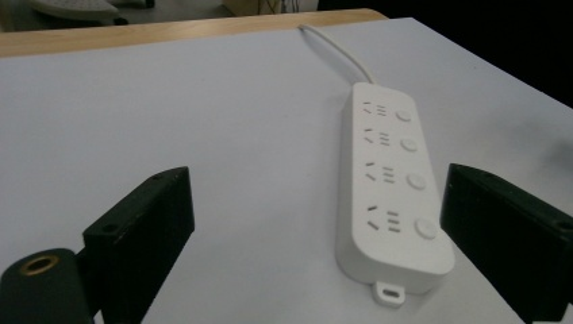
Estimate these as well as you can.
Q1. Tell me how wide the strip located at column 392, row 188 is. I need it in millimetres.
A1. ~78 millimetres

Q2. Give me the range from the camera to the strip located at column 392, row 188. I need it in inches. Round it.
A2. ~8 inches

